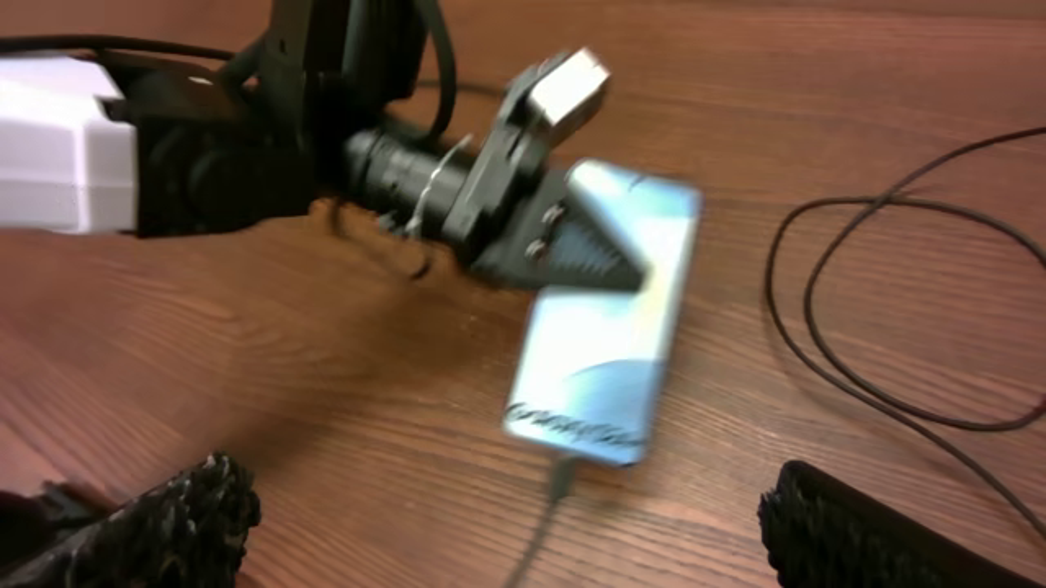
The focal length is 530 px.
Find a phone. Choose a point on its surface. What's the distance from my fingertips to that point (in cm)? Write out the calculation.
Where the fingertips would meet: at (517, 486), depth ~ 9.5 cm
Phone: at (594, 360), depth ~ 28.9 cm
Forward = object depth - fingertip depth = 28.9 - 9.5 = 19.4 cm
Right of the fingertips ~ 4.1 cm
Down from the fingertips ~ 0.2 cm
Distance = sqrt(forward**2 + right**2 + down**2) = sqrt(19.4**2 + 4.1**2 + 0.2**2) = 19.8 cm
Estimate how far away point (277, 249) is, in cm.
57.3
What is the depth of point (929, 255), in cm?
41.3
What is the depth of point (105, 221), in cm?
21.0
